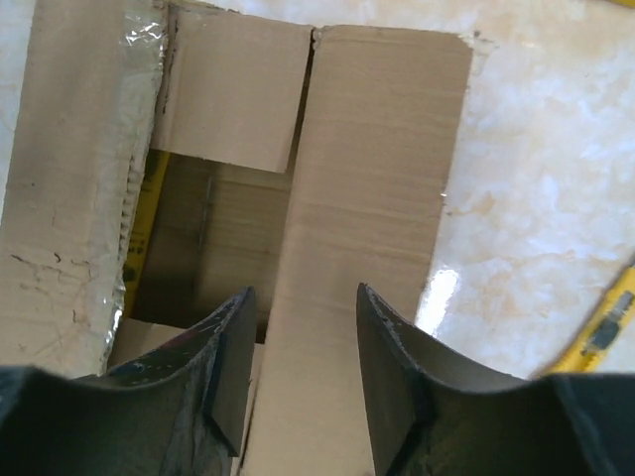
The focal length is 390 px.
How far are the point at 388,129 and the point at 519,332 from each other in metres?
0.208

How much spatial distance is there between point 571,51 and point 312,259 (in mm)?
272

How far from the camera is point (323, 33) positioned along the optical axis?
0.209m

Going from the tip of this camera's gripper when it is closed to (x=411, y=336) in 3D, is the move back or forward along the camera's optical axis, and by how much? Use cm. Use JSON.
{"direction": "back", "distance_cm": 5.4}

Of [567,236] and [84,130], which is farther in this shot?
[567,236]

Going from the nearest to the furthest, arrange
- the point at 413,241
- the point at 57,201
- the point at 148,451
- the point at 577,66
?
the point at 148,451 → the point at 413,241 → the point at 57,201 → the point at 577,66

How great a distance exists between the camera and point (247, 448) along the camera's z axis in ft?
0.713

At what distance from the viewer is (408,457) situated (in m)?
0.072

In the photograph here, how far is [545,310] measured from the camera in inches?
12.13

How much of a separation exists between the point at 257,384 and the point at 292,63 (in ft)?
0.585

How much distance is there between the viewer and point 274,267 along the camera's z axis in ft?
1.022

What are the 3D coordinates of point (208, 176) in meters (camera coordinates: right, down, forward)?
(-0.087, -0.052, 0.312)

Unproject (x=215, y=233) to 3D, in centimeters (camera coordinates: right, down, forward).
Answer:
(-8.2, -0.6, 31.4)

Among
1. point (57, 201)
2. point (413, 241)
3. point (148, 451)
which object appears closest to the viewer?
point (148, 451)

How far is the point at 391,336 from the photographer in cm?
9.5

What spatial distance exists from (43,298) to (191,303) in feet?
0.364

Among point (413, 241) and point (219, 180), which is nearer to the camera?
point (413, 241)

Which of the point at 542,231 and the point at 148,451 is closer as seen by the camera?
the point at 148,451

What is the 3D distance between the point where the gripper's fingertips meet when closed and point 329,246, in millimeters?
68

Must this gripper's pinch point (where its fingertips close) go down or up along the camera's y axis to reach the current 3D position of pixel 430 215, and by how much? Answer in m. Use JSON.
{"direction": "up", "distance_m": 0.034}

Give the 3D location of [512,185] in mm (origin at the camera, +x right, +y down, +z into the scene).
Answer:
(155, -44, 307)

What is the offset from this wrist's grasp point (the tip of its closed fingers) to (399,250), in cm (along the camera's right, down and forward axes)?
(4.6, -1.5, 5.4)

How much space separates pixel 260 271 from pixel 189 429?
0.244 meters

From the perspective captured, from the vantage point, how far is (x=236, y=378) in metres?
0.112

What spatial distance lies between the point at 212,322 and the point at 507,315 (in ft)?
0.903

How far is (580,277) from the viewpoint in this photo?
30.6 cm

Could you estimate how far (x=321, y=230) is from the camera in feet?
0.702
